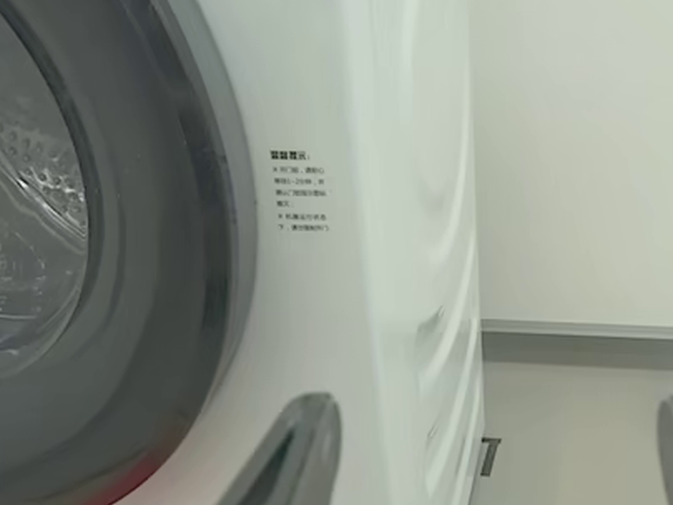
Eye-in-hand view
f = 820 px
relative depth the spot at column 567, row 122 wrt the door at column 168, row 246: 575 mm.
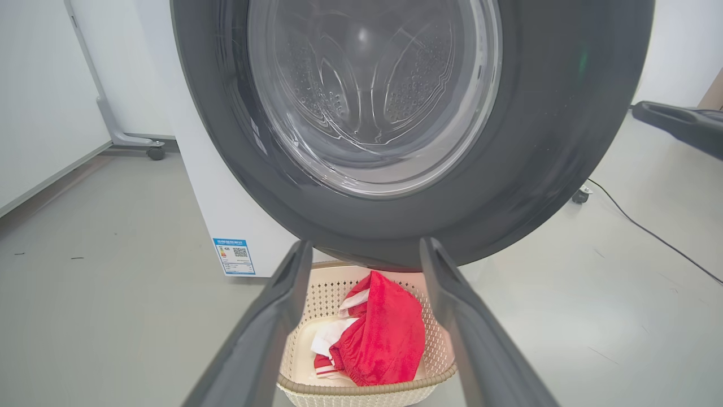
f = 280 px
relative depth the spot at column 657, row 351 wrt the spot at column 565, row 140: 331 mm.
